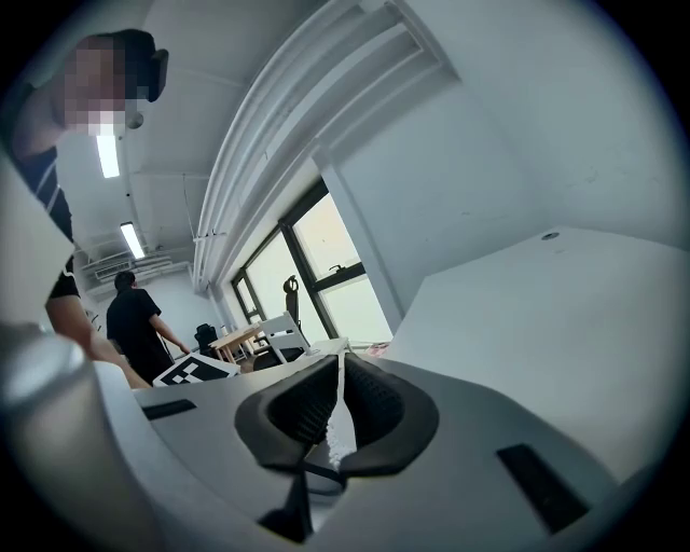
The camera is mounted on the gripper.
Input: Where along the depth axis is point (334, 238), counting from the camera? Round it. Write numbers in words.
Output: fifty-nine inches
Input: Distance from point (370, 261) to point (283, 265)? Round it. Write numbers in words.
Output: fifty-six inches
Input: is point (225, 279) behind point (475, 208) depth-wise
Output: yes
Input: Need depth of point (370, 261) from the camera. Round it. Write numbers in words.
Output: thirty-nine inches
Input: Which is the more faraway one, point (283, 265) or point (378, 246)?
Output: point (283, 265)
